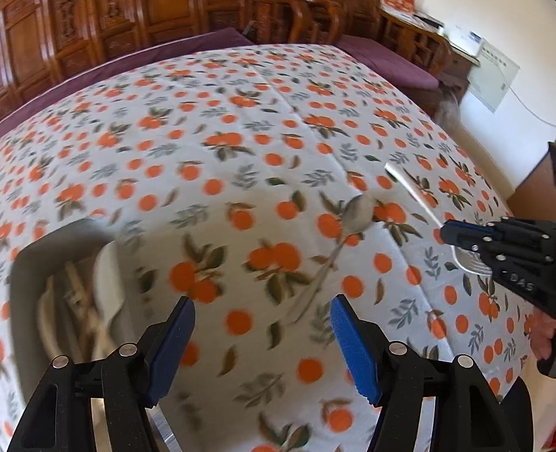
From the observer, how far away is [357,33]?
107.1 centimetres

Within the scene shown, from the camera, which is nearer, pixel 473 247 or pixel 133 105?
pixel 473 247

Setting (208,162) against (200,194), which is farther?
(208,162)

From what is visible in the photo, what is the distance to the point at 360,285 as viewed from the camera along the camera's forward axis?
0.210 meters

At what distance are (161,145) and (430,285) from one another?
34.7cm

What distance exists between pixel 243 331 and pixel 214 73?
1.430ft

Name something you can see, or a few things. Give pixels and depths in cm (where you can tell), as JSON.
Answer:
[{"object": "tablecloth", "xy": [222, 123], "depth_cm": 30.8}, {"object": "fork", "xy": [410, 187], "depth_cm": 28.5}, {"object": "wall", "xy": [507, 154]}, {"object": "grey utensil holder", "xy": [23, 276]}, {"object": "metal spoon", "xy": [344, 231], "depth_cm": 23.8}]

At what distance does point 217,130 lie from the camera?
11.75 inches

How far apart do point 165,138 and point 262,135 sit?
0.413 feet

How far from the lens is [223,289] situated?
19.6 cm

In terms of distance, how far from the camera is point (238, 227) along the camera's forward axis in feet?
0.747

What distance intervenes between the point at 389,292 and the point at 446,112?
169.4cm

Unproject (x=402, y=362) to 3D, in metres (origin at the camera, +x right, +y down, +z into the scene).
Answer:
(0.044, 0.046, 0.069)

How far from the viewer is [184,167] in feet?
0.856

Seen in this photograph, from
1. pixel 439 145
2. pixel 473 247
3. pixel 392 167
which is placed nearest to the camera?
pixel 473 247

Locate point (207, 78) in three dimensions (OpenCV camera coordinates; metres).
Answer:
(-0.122, -0.266, 0.380)

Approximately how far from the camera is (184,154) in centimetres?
27.1

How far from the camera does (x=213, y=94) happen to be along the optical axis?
0.349 m
